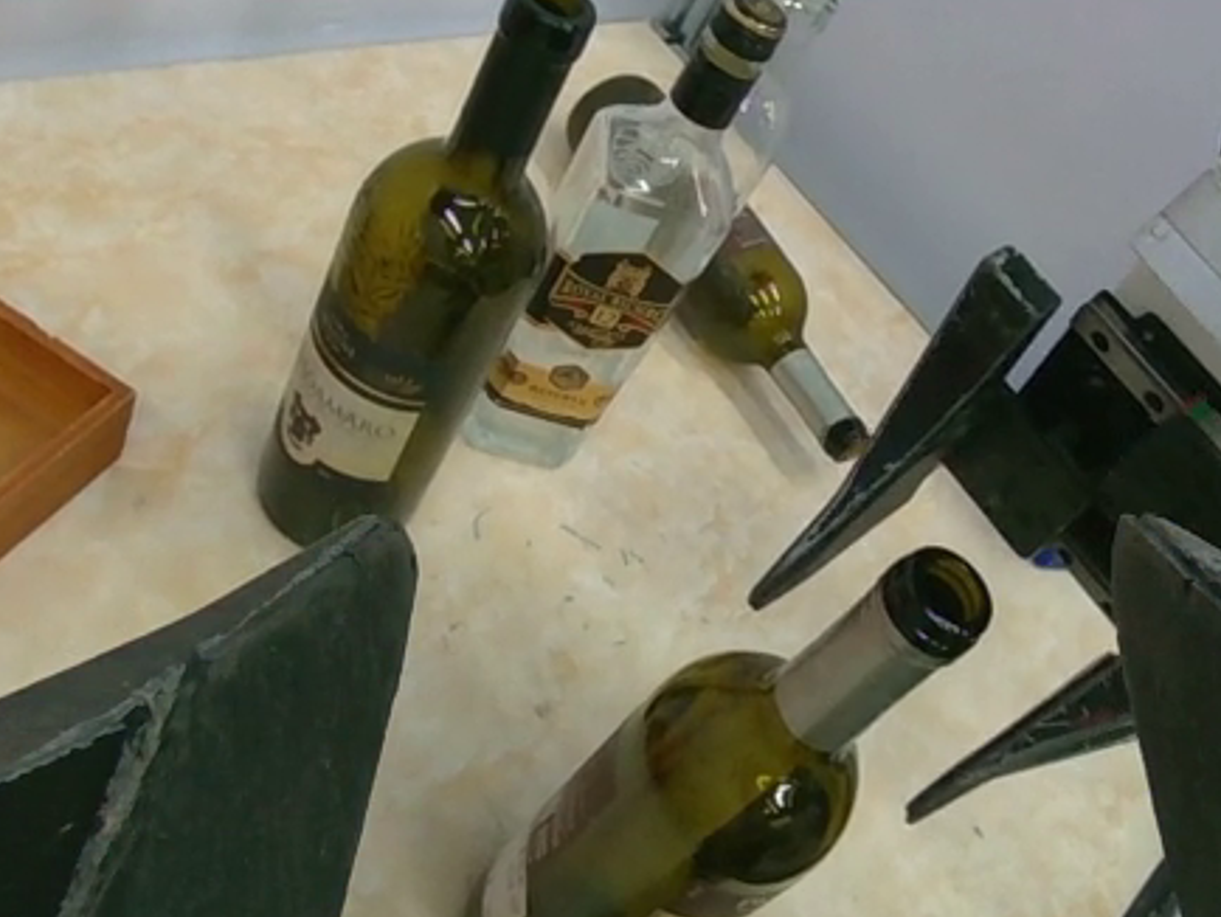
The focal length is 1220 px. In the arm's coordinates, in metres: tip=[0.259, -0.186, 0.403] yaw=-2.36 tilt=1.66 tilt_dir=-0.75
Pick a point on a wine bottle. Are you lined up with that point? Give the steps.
Wine bottle: at (443, 246)
Where the gripper would land if lowered straight down: below the picture
Error right in the picture ~ -0.034 m
Error up in the picture ~ 0.256 m
Picture right, in the arm's axes = (cos(yaw), sin(yaw)) = (cos(-2.36), sin(-2.36)) = (-0.710, -0.704)
Picture up, in the arm's axes = (-sin(yaw), cos(yaw)) = (0.704, -0.710)
Move = error right * picture right + error up * picture up = -0.034 * (-0.710, -0.704) + 0.256 * (0.704, -0.710) = (0.204, -0.158) m
Goal = tip + move = (0.259, -0.186) + (0.204, -0.158) = (0.463, -0.344) m
Distance to move = sqrt(0.204**2 + (-0.158)**2) = 0.258 m
Lined up (within 0.02 m)? 0.258 >= 0.02, so no
